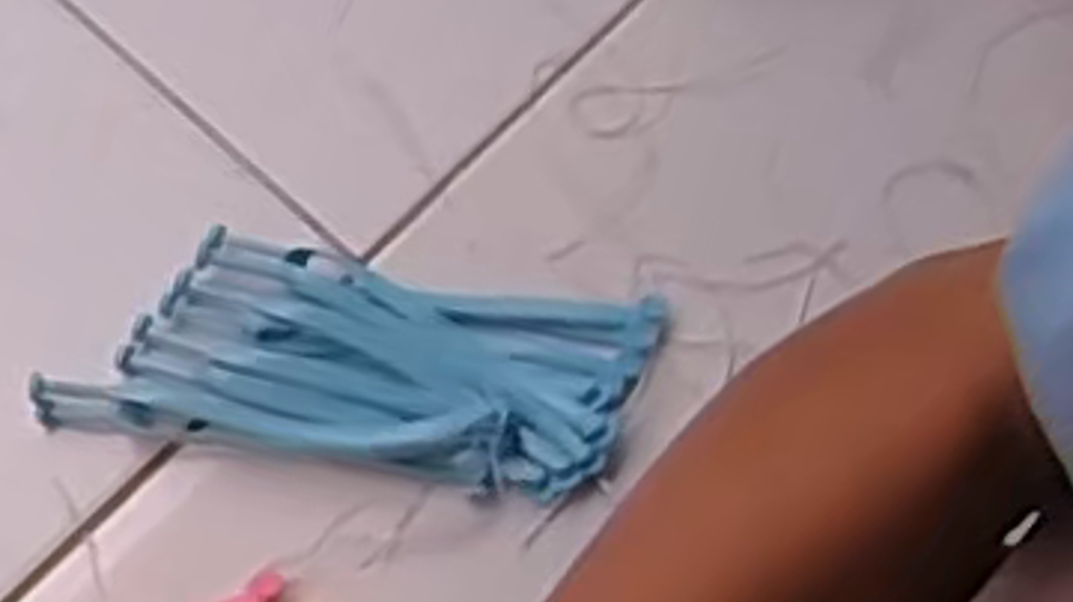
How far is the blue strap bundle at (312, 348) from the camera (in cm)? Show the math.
Opposite edges: (40, 376), (612, 465)
True span ≈ 24.8 cm
Span in the image = √((612 − 40)² + (465 − 376)²) = 579 px
Focal length ≈ 1740 px
Depth = focal length × true span ÷ span in the image = 1740 × 24.8 ÷ 579 = 74.5 cm
